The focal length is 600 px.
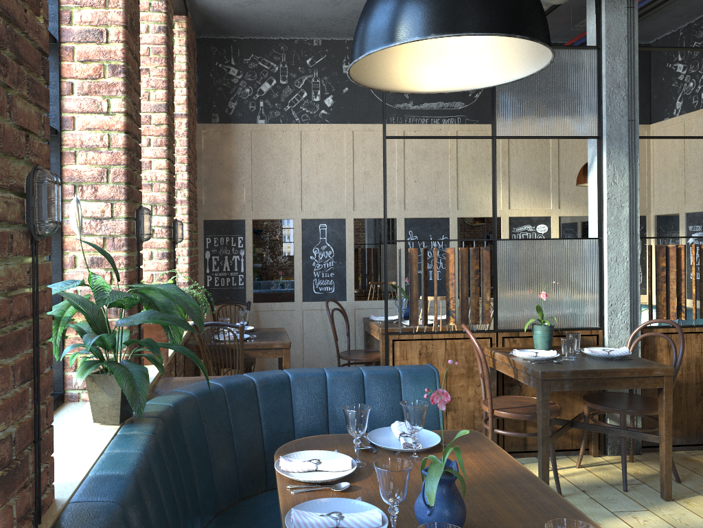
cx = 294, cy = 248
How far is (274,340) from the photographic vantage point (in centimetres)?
432

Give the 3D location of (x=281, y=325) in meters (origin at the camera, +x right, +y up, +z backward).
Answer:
(-0.11, -0.71, -5.59)

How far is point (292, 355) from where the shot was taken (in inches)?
220

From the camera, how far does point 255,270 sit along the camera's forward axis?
557cm

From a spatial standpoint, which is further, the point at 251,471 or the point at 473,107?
the point at 473,107

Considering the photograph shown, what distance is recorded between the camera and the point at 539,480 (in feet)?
6.16

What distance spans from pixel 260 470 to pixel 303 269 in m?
3.14

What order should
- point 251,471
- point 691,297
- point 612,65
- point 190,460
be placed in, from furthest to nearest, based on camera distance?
point 691,297 → point 612,65 → point 251,471 → point 190,460

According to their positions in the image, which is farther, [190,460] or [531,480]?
[190,460]

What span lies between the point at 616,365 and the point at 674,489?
2.71ft

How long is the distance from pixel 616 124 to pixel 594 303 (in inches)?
46.5

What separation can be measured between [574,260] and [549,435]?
1223 mm

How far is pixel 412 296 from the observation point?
3894 mm

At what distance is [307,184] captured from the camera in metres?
5.60

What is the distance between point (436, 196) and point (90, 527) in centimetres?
489

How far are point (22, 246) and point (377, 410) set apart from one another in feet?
6.28

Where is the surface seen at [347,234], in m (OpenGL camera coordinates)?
(0.50, 0.13, -5.62)

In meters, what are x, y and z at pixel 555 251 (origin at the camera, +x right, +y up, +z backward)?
(1.72, -0.02, -3.99)

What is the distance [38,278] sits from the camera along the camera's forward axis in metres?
1.31

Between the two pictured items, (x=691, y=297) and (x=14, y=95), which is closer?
(x=14, y=95)

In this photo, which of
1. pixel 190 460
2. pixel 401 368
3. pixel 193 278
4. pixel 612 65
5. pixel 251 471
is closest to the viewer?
pixel 190 460

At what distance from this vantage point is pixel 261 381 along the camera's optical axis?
2.67 m

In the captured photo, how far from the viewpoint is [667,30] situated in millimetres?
5539
